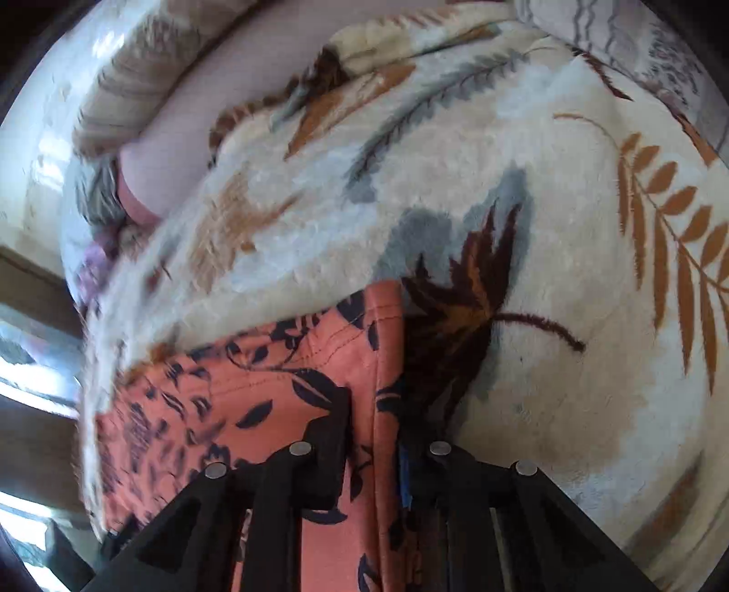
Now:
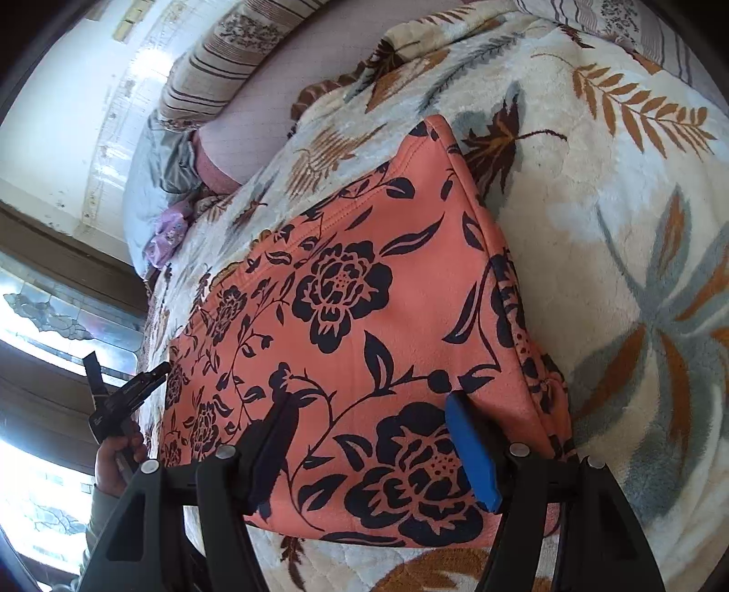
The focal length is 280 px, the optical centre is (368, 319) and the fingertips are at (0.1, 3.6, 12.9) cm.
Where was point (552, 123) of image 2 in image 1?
[569, 304]
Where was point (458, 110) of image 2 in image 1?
[407, 203]
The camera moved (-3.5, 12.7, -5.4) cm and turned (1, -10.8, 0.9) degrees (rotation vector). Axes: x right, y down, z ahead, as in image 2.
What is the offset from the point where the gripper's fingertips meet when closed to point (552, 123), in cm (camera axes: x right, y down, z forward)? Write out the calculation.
Same point in image 1: (569, 304)
Lens distortion: too large to triangulate
Estimated depth ≈ 12.5 cm
Right of the camera ≈ 12.7 cm
Down from the camera ≈ -13.6 cm
From the fingertips = (right, down, depth) - fingertips = (12.7, -13.6, 12.5) - (0.1, 3.6, 12.9) = (12.6, -17.2, -0.4) cm
Between the fingers? no
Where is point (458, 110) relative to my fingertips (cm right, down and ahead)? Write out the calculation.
Same point in image 1: (407, 203)
Lens distortion: too large to triangulate
Estimated depth ≈ 19.3 cm
Right of the camera ≈ 8.2 cm
Down from the camera ≈ -19.1 cm
From the fingertips = (right, down, depth) - fingertips = (8.2, -19.1, 19.3) - (0.1, 3.6, 12.9) = (8.1, -22.7, 6.4) cm
Between the fingers? no
